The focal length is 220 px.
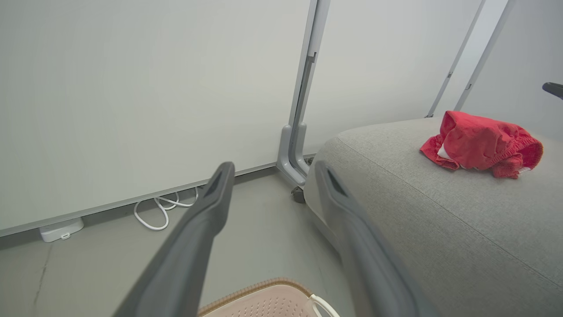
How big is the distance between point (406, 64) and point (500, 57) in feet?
1.819

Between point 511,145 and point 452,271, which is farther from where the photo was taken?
point 511,145

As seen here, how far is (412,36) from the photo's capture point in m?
0.936

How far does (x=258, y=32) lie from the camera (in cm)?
58.5

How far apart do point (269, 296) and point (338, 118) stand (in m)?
0.757

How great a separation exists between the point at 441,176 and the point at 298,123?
53.1 cm

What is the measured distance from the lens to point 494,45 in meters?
1.084

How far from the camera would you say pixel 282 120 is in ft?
2.597

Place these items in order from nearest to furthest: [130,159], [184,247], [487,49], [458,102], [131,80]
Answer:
[184,247]
[131,80]
[130,159]
[487,49]
[458,102]

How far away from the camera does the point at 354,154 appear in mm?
504

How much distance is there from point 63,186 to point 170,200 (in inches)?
11.06

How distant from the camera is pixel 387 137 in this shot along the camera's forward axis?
1.747 ft

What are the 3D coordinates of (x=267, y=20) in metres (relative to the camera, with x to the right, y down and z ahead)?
(-0.039, -0.362, 0.582)

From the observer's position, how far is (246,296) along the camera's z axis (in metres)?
0.372

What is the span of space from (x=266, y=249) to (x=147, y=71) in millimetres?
559

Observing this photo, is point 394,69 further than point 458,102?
No

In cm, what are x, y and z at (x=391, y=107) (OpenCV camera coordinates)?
(58.8, -23.9, 114.5)

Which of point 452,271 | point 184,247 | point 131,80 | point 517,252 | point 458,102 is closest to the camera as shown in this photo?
point 184,247

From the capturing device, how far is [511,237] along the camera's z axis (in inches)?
11.78

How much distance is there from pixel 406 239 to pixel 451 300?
0.107 meters

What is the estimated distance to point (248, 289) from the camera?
1.211 feet

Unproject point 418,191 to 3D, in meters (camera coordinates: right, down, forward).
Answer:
(0.253, 0.072, 0.391)

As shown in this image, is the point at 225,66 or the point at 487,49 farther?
the point at 487,49
